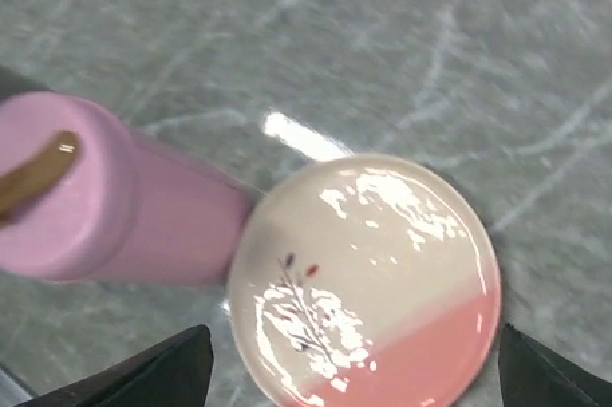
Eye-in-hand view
How far is it from the fingertips to the pink shallow dish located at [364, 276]?
24.8 centimeters
would 28 centimeters of forward travel leave the gripper short of the brown strap
no
How far do I shift left or right to line up with the brown strap?
left by 17.4 centimeters
